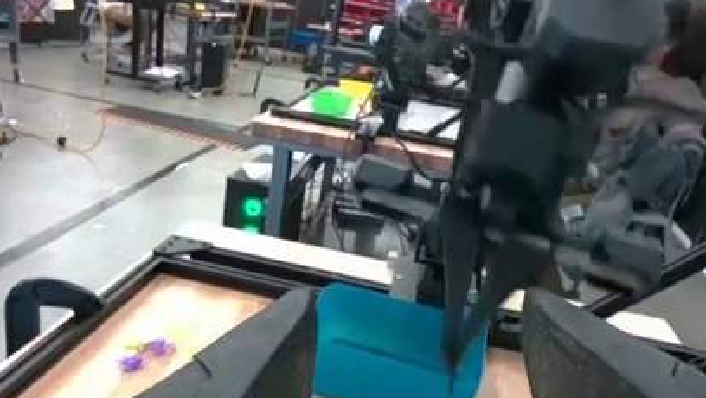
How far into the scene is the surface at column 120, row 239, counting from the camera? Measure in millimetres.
2705 mm
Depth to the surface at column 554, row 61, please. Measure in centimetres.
29.5 cm
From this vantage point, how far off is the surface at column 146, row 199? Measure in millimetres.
3215 mm
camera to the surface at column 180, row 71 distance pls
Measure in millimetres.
5768 mm
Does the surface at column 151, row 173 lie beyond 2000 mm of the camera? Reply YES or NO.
YES
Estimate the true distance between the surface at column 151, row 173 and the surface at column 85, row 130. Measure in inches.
39.2 in
